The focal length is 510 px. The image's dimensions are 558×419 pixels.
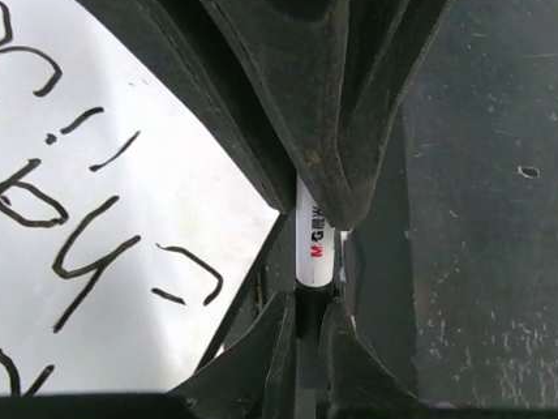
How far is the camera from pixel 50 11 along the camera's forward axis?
294mm

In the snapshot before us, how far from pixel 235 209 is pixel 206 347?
88 millimetres

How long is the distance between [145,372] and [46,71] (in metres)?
0.160

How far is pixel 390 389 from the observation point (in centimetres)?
7.9

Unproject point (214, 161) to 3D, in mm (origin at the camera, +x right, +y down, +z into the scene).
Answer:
(-38, -28, 313)

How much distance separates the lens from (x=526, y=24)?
47.6 cm

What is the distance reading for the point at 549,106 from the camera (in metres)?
0.475

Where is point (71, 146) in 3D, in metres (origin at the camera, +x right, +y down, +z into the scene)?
(-0.100, -0.030, 0.259)

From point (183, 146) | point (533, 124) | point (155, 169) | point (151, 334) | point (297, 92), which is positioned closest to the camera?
point (297, 92)

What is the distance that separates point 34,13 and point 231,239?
15.6cm

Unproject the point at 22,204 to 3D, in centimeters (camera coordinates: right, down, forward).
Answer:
(-11.0, -0.2, 23.1)

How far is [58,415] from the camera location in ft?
0.113

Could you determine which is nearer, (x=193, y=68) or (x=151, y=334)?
(x=193, y=68)

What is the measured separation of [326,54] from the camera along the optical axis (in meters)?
0.062

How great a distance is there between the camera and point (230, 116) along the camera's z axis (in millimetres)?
90

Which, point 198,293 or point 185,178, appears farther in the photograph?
point 185,178

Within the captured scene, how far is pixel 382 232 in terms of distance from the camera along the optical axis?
40.0 centimetres

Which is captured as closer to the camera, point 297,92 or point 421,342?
point 297,92

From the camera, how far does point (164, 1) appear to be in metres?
0.069

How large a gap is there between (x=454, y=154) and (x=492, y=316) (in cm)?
14.5

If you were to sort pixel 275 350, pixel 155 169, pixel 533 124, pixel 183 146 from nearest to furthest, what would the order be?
pixel 275 350, pixel 155 169, pixel 183 146, pixel 533 124

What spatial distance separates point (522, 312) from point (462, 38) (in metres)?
0.251

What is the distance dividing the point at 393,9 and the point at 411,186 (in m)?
0.350
